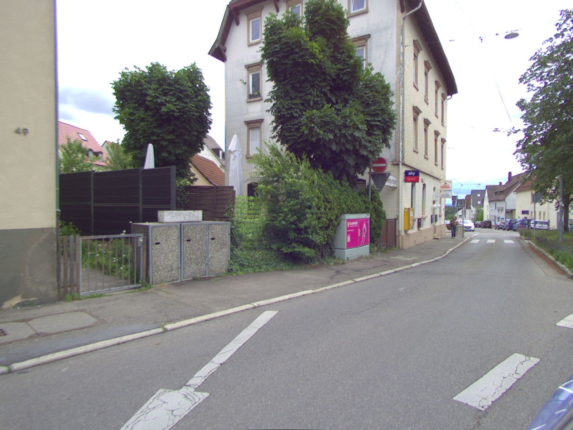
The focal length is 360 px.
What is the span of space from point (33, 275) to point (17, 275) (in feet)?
0.73

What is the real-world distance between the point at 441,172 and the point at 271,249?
20.3m

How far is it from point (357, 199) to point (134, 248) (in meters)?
7.78

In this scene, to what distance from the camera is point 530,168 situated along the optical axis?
2589cm

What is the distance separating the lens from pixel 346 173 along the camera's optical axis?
1361 cm

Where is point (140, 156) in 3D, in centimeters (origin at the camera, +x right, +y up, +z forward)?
(-758, 295, 1846)

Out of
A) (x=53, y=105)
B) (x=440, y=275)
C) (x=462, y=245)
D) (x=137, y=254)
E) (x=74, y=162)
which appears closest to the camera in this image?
(x=53, y=105)

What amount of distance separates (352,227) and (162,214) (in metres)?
6.50

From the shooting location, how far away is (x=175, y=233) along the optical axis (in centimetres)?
770

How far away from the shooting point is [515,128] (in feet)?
61.4

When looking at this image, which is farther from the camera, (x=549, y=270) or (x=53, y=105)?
(x=549, y=270)

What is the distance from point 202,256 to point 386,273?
16.7 ft

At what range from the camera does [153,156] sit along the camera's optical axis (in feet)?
59.2

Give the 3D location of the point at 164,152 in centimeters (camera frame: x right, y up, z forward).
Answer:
(-618, 303, 1790)

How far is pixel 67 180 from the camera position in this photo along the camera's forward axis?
12.2m

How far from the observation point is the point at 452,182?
25.8 metres

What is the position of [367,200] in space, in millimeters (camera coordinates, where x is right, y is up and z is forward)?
(3059, 511, 13394)

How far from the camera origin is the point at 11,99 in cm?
555

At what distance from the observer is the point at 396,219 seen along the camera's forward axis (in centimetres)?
1670

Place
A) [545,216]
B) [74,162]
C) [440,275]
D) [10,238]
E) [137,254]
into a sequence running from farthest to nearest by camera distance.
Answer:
[545,216] → [74,162] → [440,275] → [137,254] → [10,238]

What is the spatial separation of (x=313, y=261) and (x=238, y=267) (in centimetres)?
285

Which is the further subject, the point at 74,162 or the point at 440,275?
the point at 74,162

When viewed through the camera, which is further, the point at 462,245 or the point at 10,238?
the point at 462,245
